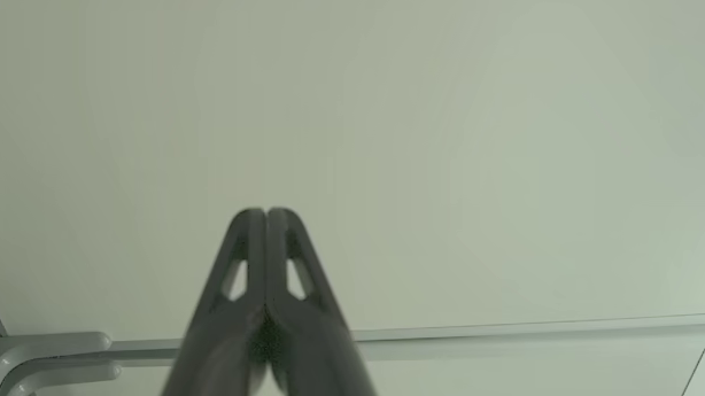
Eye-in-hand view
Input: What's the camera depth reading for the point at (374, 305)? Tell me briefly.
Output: About 88.1 centimeters from the camera.
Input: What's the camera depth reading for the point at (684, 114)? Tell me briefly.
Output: About 73.9 centimeters from the camera.
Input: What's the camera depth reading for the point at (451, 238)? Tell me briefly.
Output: About 81.7 centimeters from the camera.
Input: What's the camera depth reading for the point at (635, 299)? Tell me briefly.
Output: About 93.8 centimeters from the camera.
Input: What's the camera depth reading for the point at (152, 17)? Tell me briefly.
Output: About 57.3 centimeters from the camera.
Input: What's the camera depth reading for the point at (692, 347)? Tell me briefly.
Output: About 99.0 centimeters from the camera.
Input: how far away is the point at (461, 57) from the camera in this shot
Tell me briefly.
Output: Approximately 65.4 centimeters.
